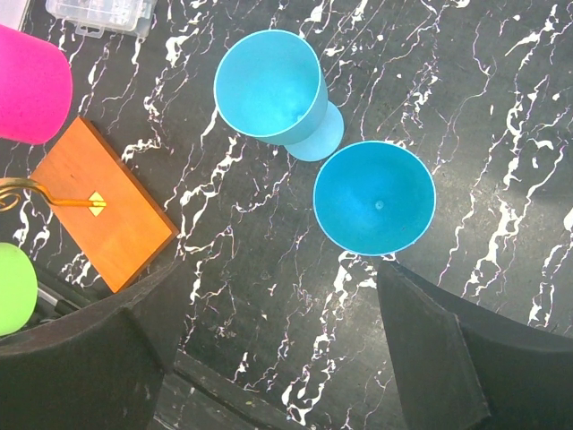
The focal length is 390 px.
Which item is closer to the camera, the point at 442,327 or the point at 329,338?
the point at 442,327

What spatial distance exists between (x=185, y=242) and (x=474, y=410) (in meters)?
0.457

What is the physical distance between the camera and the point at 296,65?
326 millimetres

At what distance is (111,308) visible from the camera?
0.095 meters

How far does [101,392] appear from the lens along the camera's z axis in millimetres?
79

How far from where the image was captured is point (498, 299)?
399mm

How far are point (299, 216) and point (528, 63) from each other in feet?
0.939

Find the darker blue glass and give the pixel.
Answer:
(373, 198)

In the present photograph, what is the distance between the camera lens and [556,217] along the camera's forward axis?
385mm

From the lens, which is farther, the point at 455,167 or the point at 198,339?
the point at 198,339

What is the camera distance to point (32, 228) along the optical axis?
0.568 metres

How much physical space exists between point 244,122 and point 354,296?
0.764ft

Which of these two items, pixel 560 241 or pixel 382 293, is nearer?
pixel 382 293

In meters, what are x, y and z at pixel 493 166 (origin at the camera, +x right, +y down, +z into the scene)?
(0.215, -0.051, 0.400)

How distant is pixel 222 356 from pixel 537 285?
1.198ft

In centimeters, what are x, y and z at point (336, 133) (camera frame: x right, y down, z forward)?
(5.6, -9.2, 44.0)

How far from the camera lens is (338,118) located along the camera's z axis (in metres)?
0.440

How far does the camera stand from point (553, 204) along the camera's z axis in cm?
38.5
